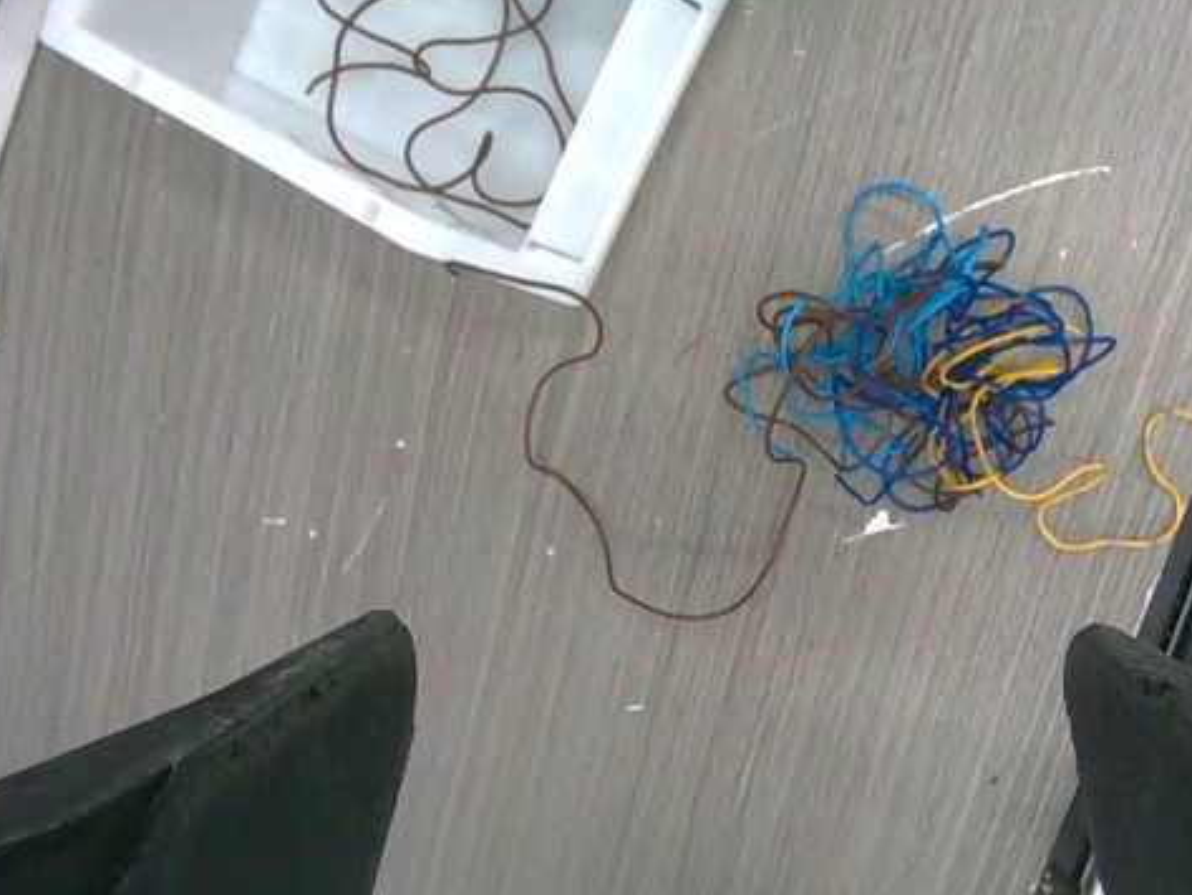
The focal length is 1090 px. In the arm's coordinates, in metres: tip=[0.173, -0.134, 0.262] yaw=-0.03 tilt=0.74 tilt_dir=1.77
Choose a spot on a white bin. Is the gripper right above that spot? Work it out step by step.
White bin: at (192, 21)
Spot straight below the gripper: (887, 441)
Gap right in the picture ≈ -0.238 m
Gap up in the picture ≈ 0.145 m
Picture right, in the arm's axes = (cos(yaw), sin(yaw)) = (cos(-0.03), sin(-0.03)) = (1.000, -0.030)
Picture up, in the arm's axes = (-sin(yaw), cos(yaw)) = (0.030, 1.000)
Move = gap right × picture right + gap up × picture up = -0.238 × (1.000, -0.030) + 0.145 × (0.030, 1.000) = (-0.234, 0.152) m
Goal = tip + move = (0.173, -0.134) + (-0.234, 0.152) = (-0.061, 0.018) m
Distance to move = √((-0.234)² + 0.152²) = 0.279 m
Lined up (within 0.02 m)? 0.279 ≥ 0.02, so no
